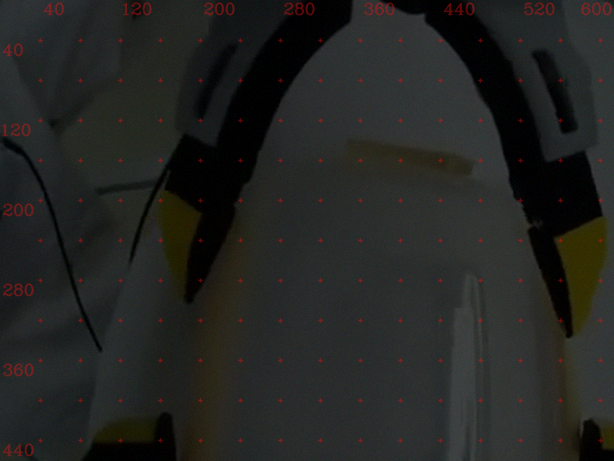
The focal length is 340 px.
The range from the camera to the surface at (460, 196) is 23.9cm.
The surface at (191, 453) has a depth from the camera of 15.8cm.
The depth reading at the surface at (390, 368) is 17.5cm.
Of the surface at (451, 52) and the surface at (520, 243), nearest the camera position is the surface at (520, 243).
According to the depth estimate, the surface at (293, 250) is 22.6cm from the camera.
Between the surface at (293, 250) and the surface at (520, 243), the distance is 16.0cm.
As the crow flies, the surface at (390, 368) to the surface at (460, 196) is 14.0cm.
